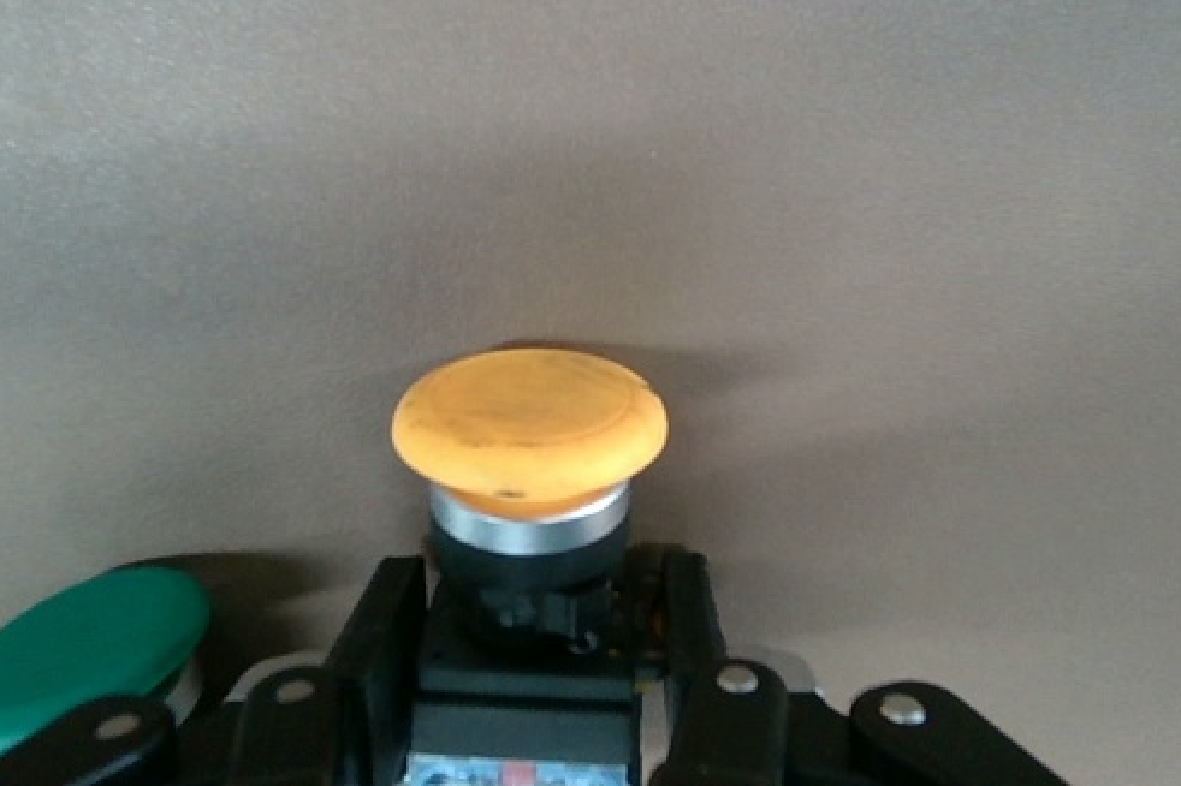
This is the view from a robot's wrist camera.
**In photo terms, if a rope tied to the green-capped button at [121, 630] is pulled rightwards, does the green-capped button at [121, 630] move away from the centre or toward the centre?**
toward the centre

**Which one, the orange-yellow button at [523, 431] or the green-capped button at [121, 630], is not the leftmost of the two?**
the orange-yellow button

